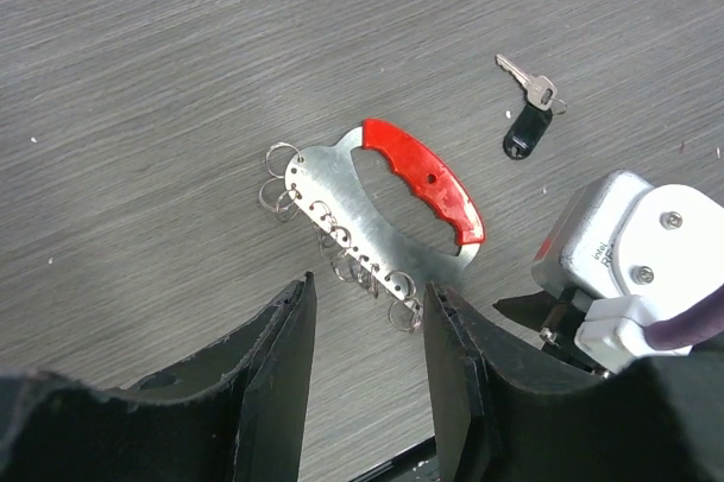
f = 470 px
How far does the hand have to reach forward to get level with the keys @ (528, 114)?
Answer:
Around 19.9 cm
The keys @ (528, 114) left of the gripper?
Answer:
No
